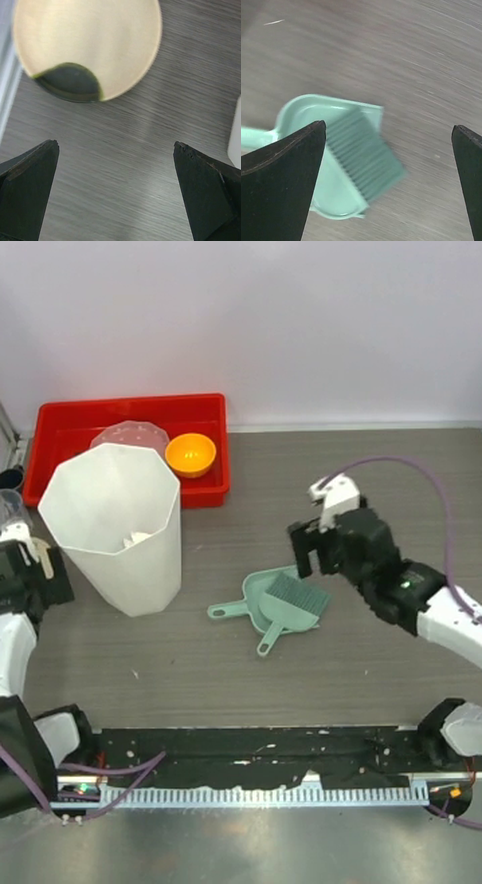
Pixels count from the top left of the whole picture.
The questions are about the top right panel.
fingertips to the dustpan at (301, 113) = 212 millimetres.
